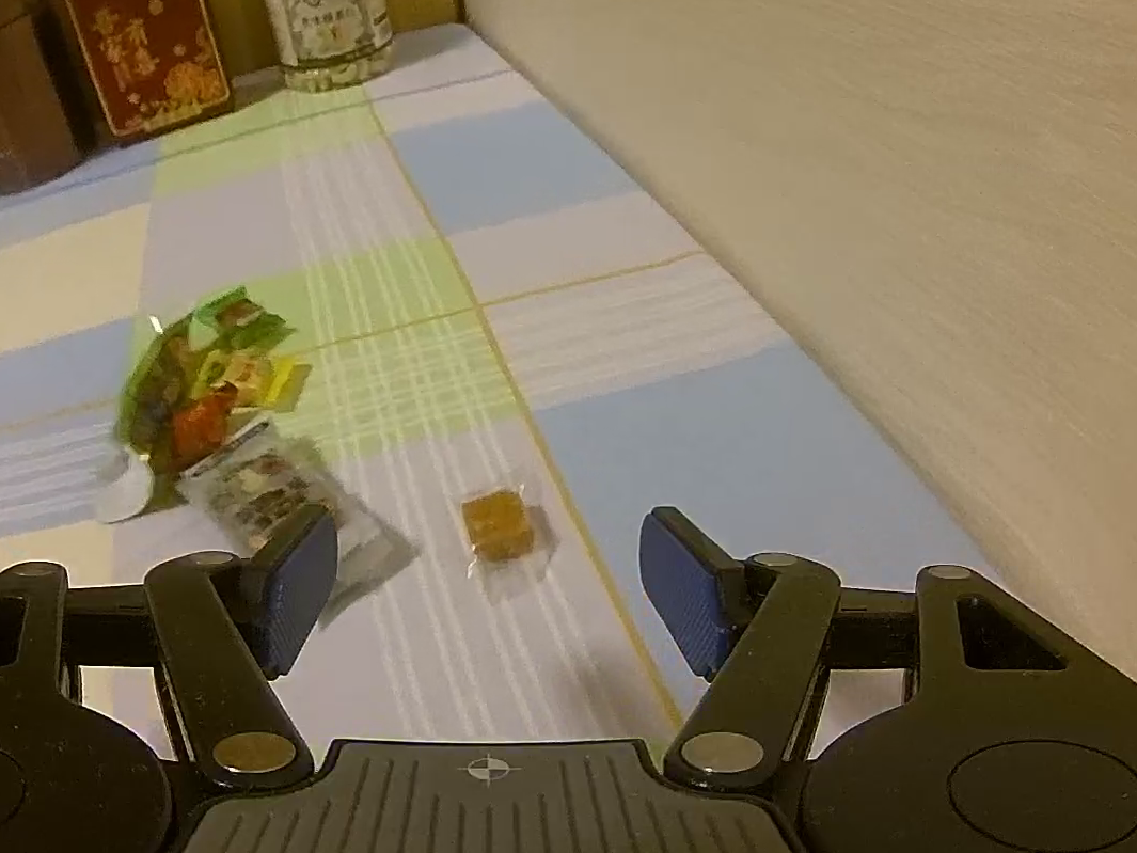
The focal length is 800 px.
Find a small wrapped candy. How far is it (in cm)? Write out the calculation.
Location: (503, 523)
Endpoints: (490, 492), (511, 561)
Span in pixels = sqrt((511 - 490)^2 + (561 - 492)^2) = 72 px
True span ≈ 2.5 cm
Distance from the camera = focal length * true span / span in pixels = 800 * 2.5 / 72 = 27.8 cm
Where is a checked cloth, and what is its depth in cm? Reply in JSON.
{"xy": [595, 338], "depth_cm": 35.0}
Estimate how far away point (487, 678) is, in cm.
23.0
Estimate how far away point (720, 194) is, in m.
0.369
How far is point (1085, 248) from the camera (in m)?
0.167
